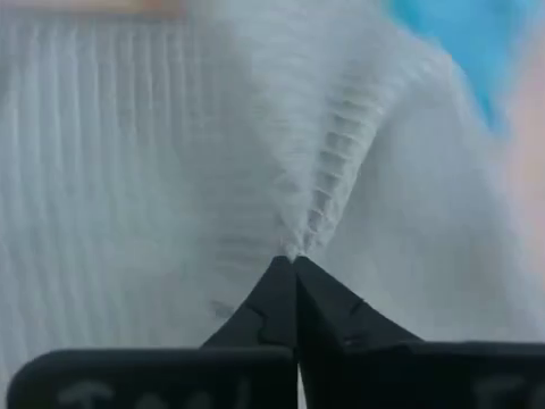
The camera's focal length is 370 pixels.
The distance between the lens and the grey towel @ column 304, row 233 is 6.9 in.
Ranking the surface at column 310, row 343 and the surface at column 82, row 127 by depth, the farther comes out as the surface at column 82, row 127.
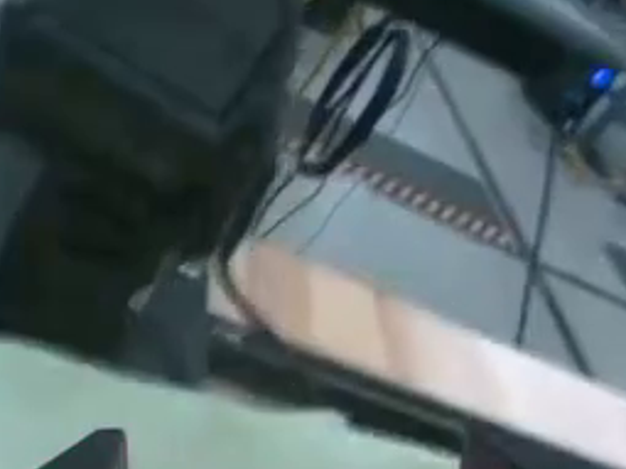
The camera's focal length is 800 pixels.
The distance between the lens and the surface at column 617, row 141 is 183.2 in.
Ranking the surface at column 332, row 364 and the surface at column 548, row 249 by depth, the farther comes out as the surface at column 548, row 249.
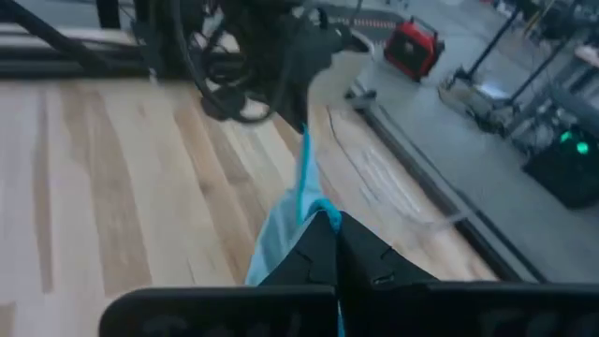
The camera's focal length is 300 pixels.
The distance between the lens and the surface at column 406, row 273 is 2.5 in.
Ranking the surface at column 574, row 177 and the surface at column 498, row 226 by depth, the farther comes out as the surface at column 574, row 177.
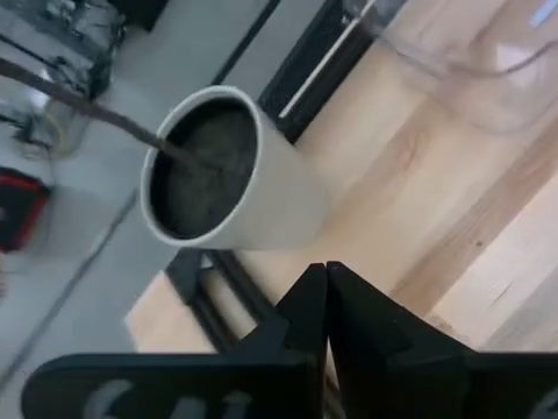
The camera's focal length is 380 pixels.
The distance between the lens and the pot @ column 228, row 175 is 11.5 in.
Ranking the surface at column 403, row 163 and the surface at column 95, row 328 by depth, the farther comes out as the surface at column 95, row 328.
